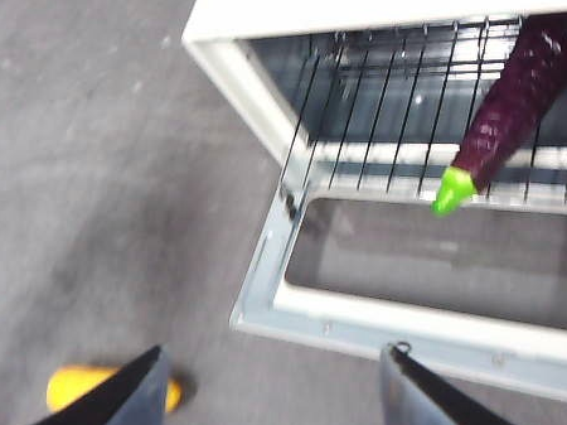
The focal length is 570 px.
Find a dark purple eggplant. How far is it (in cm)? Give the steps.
Position in the image: (521, 95)
Opposite edges: (483, 96), (537, 124)
Size in pixels = √((537 - 483)² + (124 - 96)²) = 61 px
True size ≈ 3.7 cm
Depth = focal length × true size / size in pixels = 570 × 3.7 / 61 = 34.6 cm
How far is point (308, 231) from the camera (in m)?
0.508
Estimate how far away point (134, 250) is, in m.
0.582
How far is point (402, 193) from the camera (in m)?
0.451
